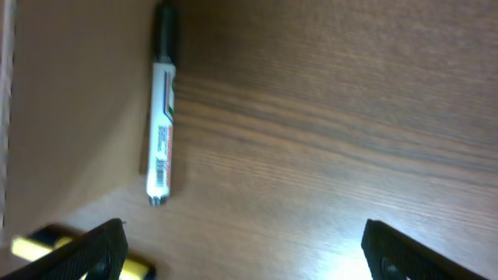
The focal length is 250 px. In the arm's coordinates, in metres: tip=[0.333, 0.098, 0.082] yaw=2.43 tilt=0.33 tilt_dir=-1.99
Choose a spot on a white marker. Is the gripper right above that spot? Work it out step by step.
White marker: pixel (162, 117)
Spot straight below the gripper: (259, 171)
Offset right in the image ≈ -0.068 m
Offset up in the image ≈ 0.040 m
Image right, in the arm's axes = (cos(yaw), sin(yaw)) = (cos(2.43), sin(2.43)) = (-0.757, 0.653)
Image up, in the arm's axes = (-sin(yaw), cos(yaw)) = (-0.653, -0.757)
Move = offset right × image right + offset up × image up = -0.068 × (-0.757, 0.653) + 0.040 × (-0.653, -0.757) = (0.025, -0.075) m
New position = tip + move = (0.333, 0.098) + (0.025, -0.075) = (0.358, 0.023) m
Length of the move = √(0.025² + (-0.075)²) = 0.079 m
Lined up (within 0.02 m)? 0.079 ≥ 0.02, so no
